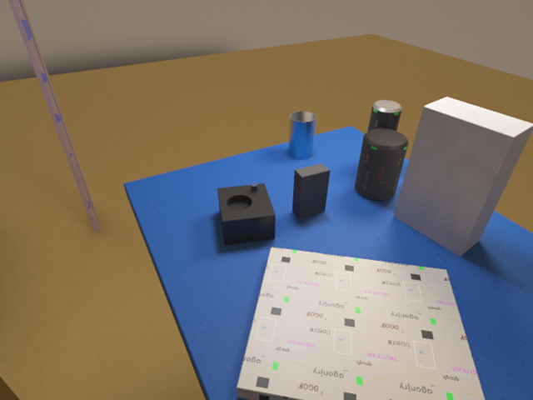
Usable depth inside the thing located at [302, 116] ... 3.3 inches
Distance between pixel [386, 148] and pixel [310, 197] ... 5.7 inches
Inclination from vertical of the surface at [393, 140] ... 90°
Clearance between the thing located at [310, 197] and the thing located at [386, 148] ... 3.2 inches
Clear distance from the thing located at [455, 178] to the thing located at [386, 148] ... 1.3 inches
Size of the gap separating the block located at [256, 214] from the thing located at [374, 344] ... 1.4 inches
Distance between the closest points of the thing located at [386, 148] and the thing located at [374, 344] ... 6.6 inches
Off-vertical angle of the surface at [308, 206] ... 0°
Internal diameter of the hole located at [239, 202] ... 1.6 inches
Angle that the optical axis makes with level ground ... 36°
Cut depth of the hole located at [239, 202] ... 0.5 inches
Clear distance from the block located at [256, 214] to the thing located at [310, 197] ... 1.7 inches
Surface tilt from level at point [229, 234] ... 90°
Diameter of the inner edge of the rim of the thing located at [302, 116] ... 2.0 inches
